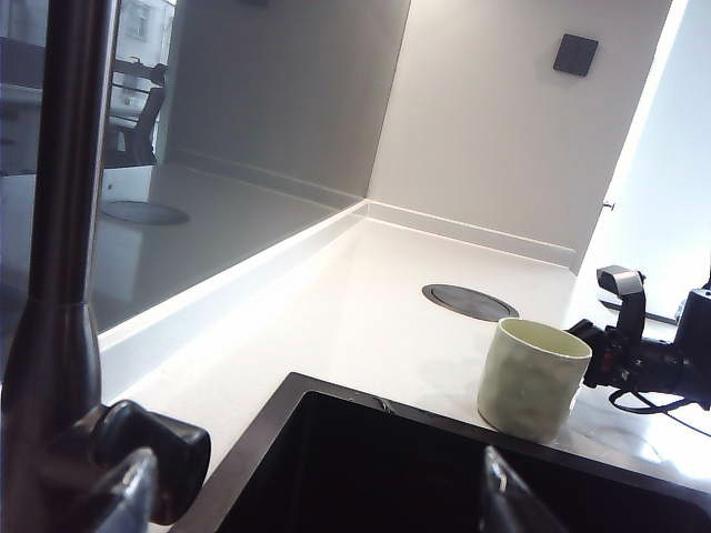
Input: Please compare pixel x=544, y=455 and pixel x=424, y=223 and say which is nearer to the camera.
Output: pixel x=544, y=455
Input: does pixel x=491, y=78 exceed 3 ft in distance from the camera
Reply YES or NO.
Output: YES.
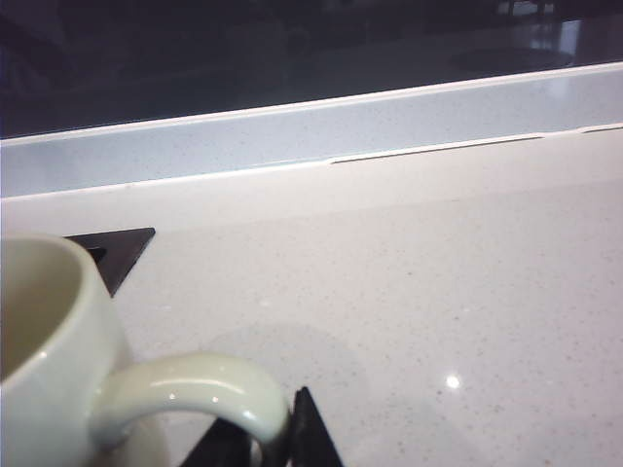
Input: Please compare pixel x=305, y=117 and pixel x=501, y=349 and say which is nearer to the camera.
Output: pixel x=501, y=349
Input: does pixel x=15, y=263 exceed 0.7 ft in distance from the camera
Reply YES or NO.
Output: NO.
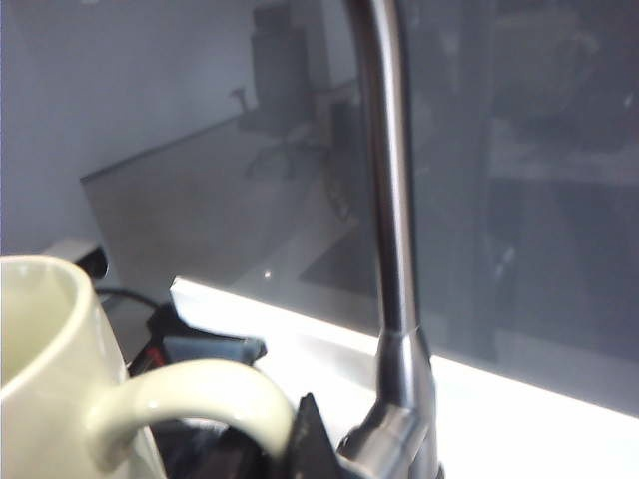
Input: Please compare pixel x=31, y=285 and pixel x=533, y=373 and say which is nearer to the camera.
Output: pixel x=31, y=285
Input: does pixel x=512, y=61 exceed 1 ft in distance from the camera
Reply YES or NO.
Output: NO.
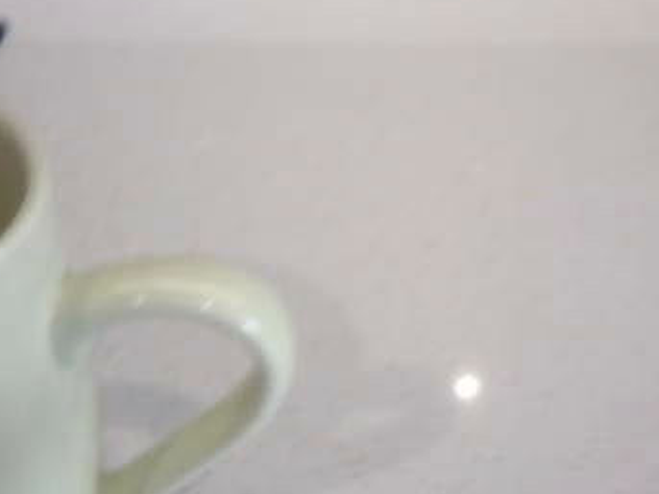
Input: Please compare pixel x=168, y=400 and pixel x=498, y=187 and say which is nearer to the camera.
Output: pixel x=168, y=400
Input: does pixel x=72, y=247 exceed 0.56 ft in distance from the camera
Reply YES or NO.
Output: YES.
